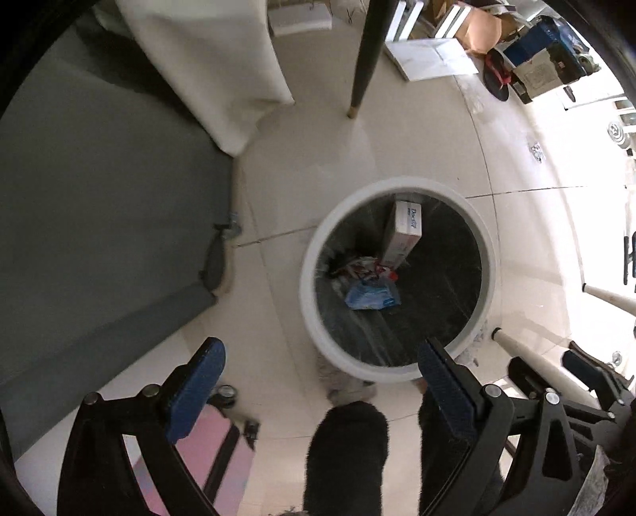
### nearer the camera? the white trash bin near <313, 317> or the point at <210, 156>
The white trash bin near <313, 317>

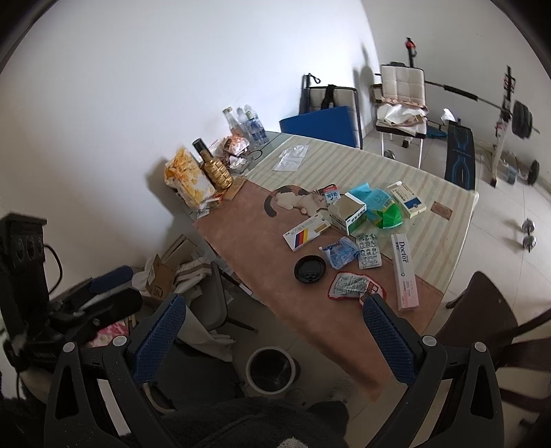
### nearer the camera? the green bag near <387, 215> or the point at <225, 224>
The green bag near <387, 215>

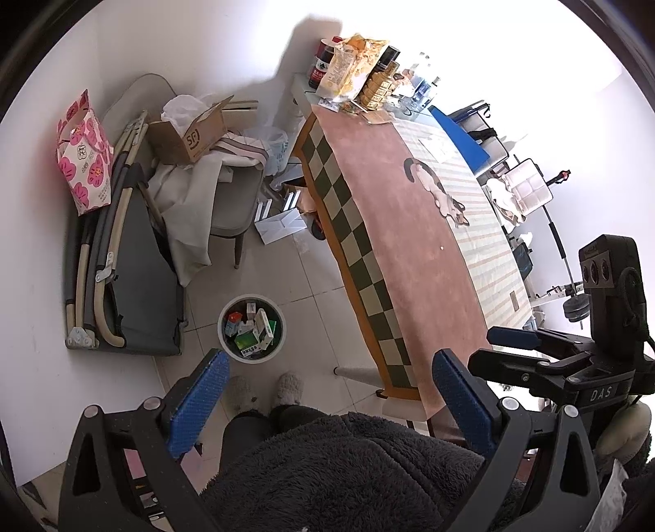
### nearer the camera? the white round trash bin near <221, 327> or the long table near <409, 246>
The long table

